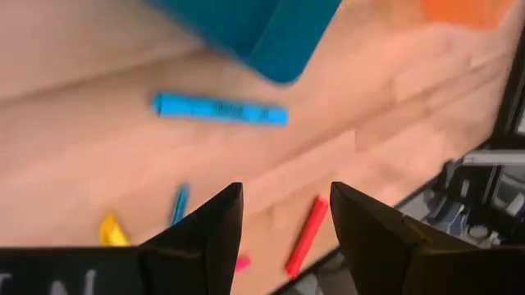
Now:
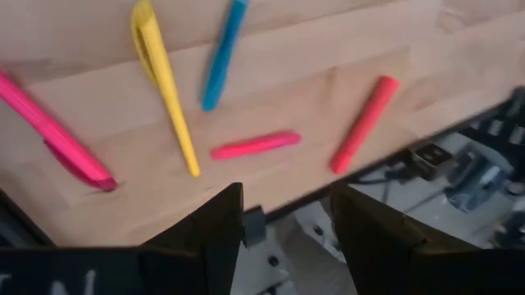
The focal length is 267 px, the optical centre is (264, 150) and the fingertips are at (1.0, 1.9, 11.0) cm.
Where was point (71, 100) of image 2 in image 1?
out of view
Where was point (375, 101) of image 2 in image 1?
[313, 217]
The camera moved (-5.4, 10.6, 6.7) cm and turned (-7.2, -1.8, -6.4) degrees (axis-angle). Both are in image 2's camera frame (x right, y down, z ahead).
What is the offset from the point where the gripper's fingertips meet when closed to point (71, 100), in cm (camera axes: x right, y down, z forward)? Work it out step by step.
Match in image 1: out of view, so can't triangulate
Estimated depth ≈ 17.6 cm
Right of the camera ≈ -12.9 cm
Down from the camera ≈ -3.3 cm
From the fingertips = (right, down, depth) - fingertips = (-12.9, -3.3, 17.6) - (1.0, 1.9, 11.0) = (-13.9, -5.2, 6.6) cm
Between the fingers? no
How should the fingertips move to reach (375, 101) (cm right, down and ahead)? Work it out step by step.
Match in image 1: (313, 217)
Lens distortion: small
Without the rotation = (313, 217) rotated by (7.2, 1.8, 6.4) degrees = (315, 188)
Parallax in y = 188 - 101 = 87 px
Pixels from centre = 188 - 150 = 38 px
Depth = (focal length * move down - pixels from centre * move ahead) / parallax = (267 * 10.6 - 38 * 6.7) / 87 = (2830.2 - 254.6) / 87 = 2575.6 / 87 = 29.6 cm
Right of the camera = (x - centre x) * depth / focal length = (375 - 264) * 29.6 / 267 = 12.3 cm
Down from the camera = (y - centre y) * depth / focal length = (101 - 150) * 29.6 / 267 = -5.4 cm
From the fingertips = (right, down, depth) - fingertips = (12.3, -5.4, 29.6) - (1.0, 1.9, 11.0) = (11.3, -7.3, 18.6) cm
Between the fingers? no
